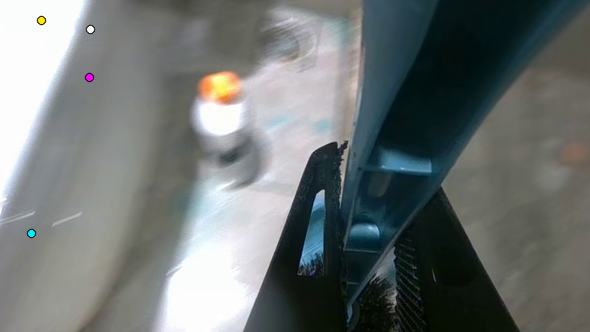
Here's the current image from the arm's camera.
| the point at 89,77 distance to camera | 32.1 cm. |
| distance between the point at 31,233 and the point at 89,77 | 12.2 cm. |
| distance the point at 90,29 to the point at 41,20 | 3.4 cm. |
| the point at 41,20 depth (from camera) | 27.4 cm. |
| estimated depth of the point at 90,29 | 30.4 cm. |
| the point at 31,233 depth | 29.4 cm. |
